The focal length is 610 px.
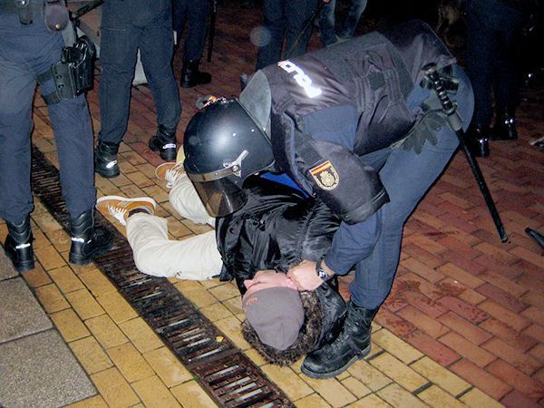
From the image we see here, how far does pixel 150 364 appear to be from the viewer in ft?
9.61

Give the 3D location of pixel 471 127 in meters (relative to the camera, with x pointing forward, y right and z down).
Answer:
(5.19, 1.70, -0.65)

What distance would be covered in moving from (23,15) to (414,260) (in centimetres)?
265

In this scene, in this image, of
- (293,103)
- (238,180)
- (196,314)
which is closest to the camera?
(293,103)

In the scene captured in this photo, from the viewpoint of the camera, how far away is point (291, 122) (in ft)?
7.66

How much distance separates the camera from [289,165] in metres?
2.41

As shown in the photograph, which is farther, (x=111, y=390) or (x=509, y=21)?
(x=509, y=21)

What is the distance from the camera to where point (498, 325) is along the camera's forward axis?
3.44 m

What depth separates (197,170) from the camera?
2.76m

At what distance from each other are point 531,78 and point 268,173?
4952mm

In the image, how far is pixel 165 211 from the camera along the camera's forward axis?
4.11 meters

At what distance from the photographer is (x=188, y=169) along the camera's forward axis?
2807mm

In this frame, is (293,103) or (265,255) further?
(265,255)

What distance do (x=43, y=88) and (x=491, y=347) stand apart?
2.69m

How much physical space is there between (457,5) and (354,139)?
5.84 metres

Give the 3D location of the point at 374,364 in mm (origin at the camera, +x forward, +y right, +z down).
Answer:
(3104, 523, 818)

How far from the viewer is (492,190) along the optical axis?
4.82 metres

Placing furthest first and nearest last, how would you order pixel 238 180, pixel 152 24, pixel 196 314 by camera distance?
1. pixel 152 24
2. pixel 196 314
3. pixel 238 180

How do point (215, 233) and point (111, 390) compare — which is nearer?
point (111, 390)

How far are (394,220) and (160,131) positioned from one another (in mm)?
2380

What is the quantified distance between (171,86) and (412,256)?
6.94 ft

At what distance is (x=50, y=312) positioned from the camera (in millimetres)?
3158

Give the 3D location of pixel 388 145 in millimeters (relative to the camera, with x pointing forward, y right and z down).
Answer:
(2758, 526, -264)
